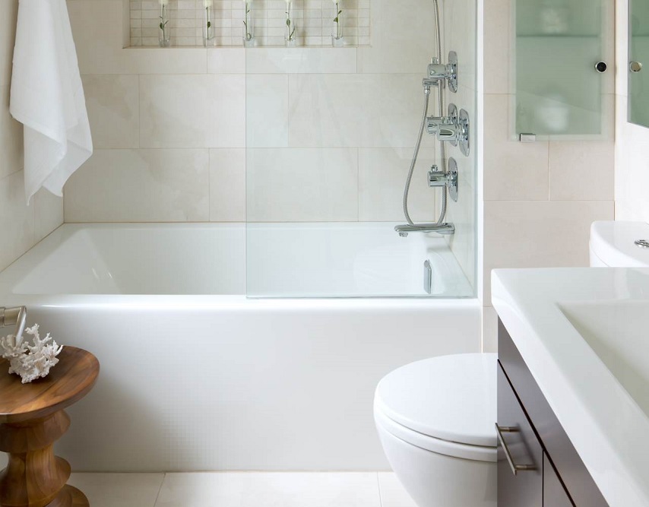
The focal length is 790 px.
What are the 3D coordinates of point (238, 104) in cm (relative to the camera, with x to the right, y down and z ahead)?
(-36, -62, 330)

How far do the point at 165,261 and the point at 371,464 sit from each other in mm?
1277

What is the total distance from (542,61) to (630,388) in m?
1.44

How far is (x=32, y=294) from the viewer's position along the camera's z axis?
248 centimetres

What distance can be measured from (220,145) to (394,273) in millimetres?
1188

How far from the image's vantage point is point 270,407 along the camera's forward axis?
2447mm

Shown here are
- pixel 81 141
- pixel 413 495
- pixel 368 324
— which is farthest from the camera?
pixel 81 141

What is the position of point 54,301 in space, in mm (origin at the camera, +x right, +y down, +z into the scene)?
(-828, 147, 2422)

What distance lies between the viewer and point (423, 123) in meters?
2.44

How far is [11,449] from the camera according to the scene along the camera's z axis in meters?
2.05

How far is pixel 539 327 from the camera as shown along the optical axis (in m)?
1.16

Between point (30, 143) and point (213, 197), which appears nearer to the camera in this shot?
point (30, 143)

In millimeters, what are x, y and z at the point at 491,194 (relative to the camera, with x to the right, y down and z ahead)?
(507, -178, 2402)

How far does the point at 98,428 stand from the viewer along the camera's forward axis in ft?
8.09

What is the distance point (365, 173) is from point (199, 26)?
126cm

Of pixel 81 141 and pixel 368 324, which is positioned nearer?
pixel 368 324

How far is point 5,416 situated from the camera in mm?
1912

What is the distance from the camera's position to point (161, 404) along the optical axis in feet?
8.02

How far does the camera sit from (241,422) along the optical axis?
246 cm

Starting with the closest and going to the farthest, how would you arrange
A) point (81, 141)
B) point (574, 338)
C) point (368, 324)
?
point (574, 338) < point (368, 324) < point (81, 141)

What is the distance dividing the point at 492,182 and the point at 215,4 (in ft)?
4.99

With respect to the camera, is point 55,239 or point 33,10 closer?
point 33,10

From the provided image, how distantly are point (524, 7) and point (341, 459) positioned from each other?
4.84 ft
